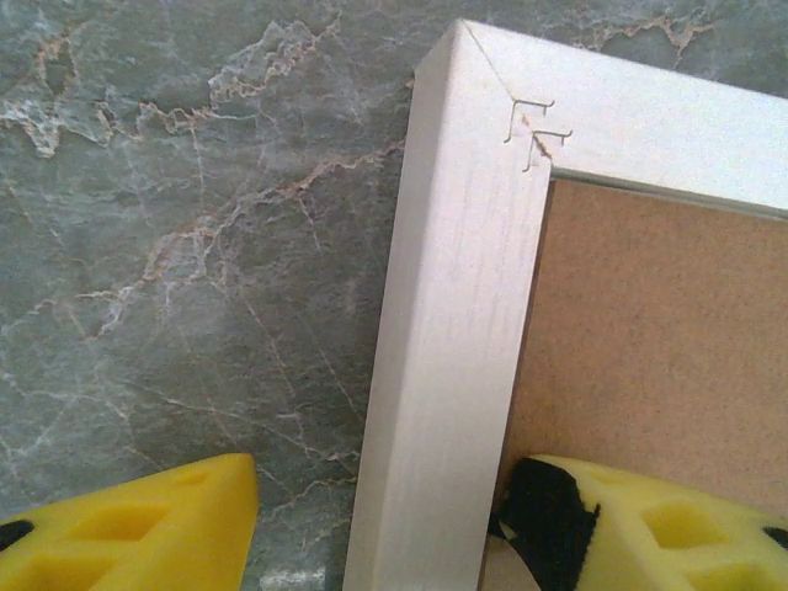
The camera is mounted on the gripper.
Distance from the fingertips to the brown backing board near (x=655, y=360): six centimetres.
